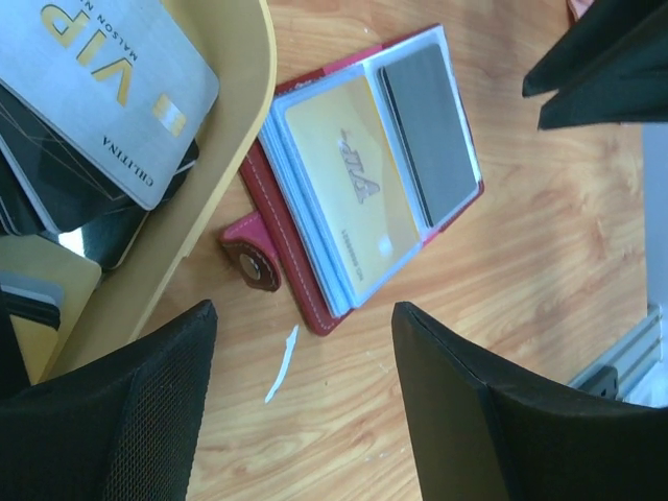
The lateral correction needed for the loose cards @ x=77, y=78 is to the left.
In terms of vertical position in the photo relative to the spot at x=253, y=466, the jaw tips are further up.
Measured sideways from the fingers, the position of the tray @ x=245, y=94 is 18 millimetres left.
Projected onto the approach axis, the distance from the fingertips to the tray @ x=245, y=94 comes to 44 millimetres.
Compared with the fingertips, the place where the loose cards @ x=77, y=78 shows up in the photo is higher.
